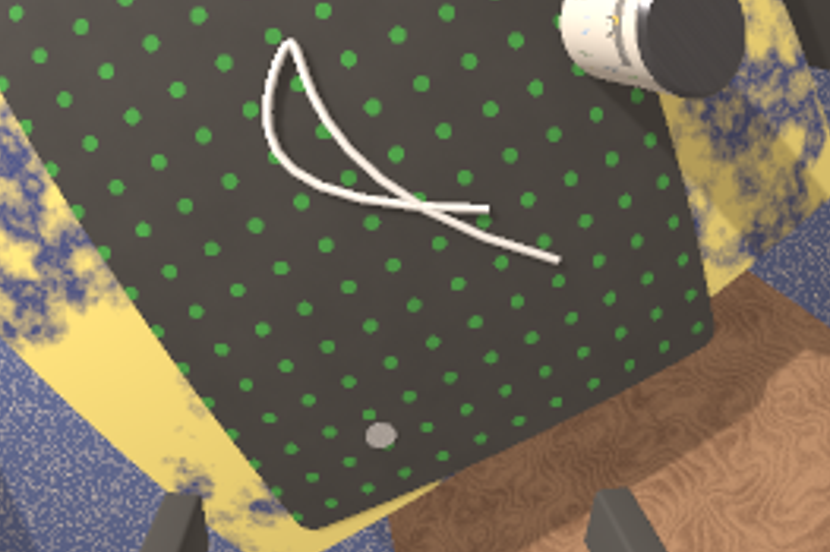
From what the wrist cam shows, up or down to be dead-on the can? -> up
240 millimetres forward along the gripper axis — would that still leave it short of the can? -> no
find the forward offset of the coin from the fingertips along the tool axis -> 316 millimetres
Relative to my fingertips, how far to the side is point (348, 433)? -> left by 17 millimetres
